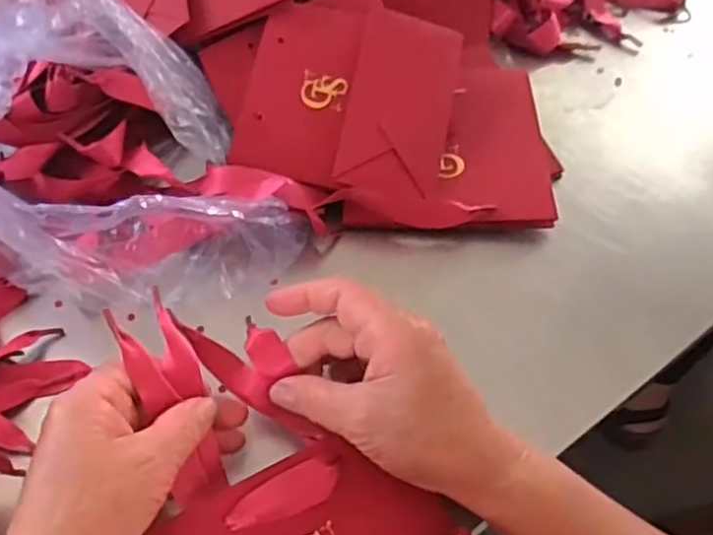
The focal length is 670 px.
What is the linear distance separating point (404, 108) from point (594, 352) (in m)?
0.199

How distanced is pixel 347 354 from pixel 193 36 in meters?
0.284

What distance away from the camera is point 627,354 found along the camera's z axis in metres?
0.426

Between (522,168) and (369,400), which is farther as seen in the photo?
(522,168)

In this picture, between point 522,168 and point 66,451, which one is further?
point 522,168

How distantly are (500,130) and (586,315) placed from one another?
0.482 feet

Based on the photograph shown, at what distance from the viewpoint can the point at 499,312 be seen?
0.455 meters

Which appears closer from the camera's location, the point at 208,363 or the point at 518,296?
the point at 208,363

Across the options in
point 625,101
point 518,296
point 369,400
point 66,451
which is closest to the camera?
point 66,451

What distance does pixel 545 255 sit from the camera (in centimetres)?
46.8

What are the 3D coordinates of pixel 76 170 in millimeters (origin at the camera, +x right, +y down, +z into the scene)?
(-203, -69, 466)

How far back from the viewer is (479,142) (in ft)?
1.626

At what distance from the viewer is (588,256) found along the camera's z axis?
0.466 metres

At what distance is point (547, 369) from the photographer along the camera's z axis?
0.427 m

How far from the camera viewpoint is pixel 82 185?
456 millimetres

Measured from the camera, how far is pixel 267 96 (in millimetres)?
467

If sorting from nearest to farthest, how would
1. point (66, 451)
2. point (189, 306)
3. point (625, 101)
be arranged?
point (66, 451), point (189, 306), point (625, 101)

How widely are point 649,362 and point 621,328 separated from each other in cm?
2.6

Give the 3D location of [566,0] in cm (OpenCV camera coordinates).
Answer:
(17.5, -22.6, 60.9)

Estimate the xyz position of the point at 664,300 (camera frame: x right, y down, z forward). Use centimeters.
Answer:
(18.9, 2.1, 44.8)

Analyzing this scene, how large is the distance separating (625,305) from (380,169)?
0.177m

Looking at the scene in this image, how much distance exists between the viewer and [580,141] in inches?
20.92

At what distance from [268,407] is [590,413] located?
0.609 ft
